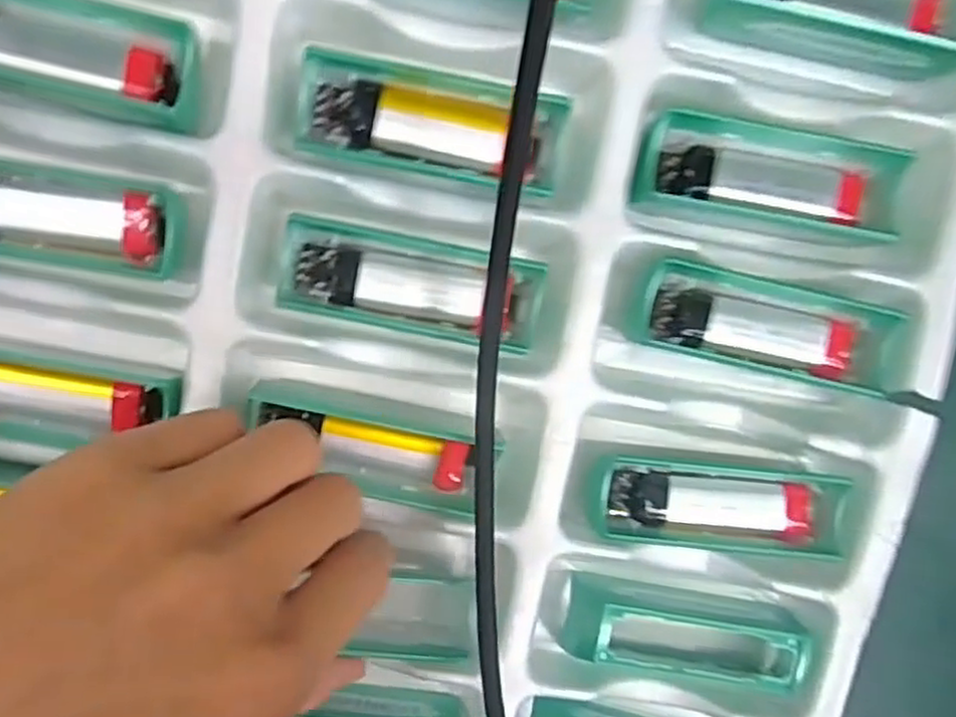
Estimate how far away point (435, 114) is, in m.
0.211
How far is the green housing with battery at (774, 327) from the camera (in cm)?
23.2
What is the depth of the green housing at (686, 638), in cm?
24.7
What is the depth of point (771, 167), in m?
0.219
